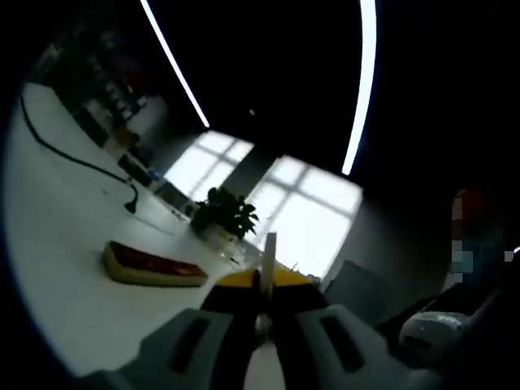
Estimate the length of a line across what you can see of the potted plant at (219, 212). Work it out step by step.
Physical size ≈ 35.5 cm
Edges: (207, 196), (241, 240)
Size in pixels = √((241 − 207)² + (240 − 196)²) = 56 px
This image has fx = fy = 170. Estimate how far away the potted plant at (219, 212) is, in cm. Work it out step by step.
Distance = focal length × physical size ÷ size in pixels = 170 × 35.5 ÷ 56 = 107.8 cm
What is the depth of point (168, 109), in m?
4.063
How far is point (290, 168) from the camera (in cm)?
317.8
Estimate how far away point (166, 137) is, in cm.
435.7
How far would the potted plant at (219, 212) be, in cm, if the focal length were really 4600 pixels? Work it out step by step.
Distance = focal length × physical size ÷ size in pixels = 4600 × 35.5 ÷ 56 = 2916.1 cm
